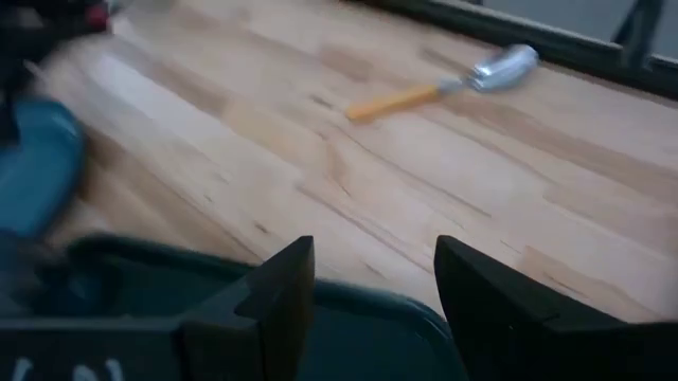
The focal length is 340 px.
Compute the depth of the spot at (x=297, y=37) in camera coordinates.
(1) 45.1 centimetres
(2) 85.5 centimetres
(1) 45.1 centimetres
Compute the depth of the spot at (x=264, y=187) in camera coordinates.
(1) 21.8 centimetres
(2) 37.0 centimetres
(2) 37.0 centimetres
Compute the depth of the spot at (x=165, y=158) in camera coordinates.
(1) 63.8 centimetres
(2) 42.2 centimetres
(2) 42.2 centimetres
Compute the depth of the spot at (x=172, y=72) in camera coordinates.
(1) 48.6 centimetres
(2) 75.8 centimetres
(1) 48.6 centimetres
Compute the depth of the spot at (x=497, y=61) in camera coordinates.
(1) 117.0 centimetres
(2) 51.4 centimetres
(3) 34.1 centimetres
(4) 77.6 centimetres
(3) 34.1 centimetres
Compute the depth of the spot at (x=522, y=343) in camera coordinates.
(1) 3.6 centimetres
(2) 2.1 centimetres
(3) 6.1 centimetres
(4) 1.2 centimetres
(3) 6.1 centimetres
